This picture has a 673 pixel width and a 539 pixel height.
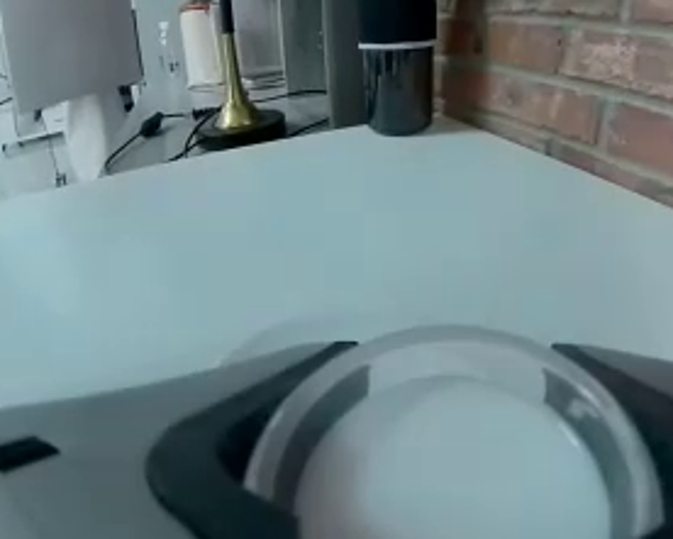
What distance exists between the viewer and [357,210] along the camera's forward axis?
280 mm

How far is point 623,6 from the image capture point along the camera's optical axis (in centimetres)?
17.9

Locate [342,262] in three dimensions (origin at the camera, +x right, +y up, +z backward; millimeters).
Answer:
(4, 4, -233)

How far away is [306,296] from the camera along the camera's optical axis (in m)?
0.213

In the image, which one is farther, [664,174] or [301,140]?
[301,140]

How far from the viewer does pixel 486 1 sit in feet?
1.030

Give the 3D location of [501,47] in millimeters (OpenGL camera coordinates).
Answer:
(172, 240, -323)

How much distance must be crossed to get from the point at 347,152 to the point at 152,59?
143.3 cm

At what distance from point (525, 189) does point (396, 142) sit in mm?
170

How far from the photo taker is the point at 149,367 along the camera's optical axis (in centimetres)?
18.4

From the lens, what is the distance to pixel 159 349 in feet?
0.633

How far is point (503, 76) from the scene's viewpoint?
1.110ft

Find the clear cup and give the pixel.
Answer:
(454,513)

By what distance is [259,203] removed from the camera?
0.307 meters

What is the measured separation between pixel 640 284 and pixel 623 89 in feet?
0.571

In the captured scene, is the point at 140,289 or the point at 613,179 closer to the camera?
the point at 140,289

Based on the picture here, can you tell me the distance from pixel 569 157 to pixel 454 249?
0.620ft

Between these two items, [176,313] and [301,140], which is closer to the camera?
[176,313]
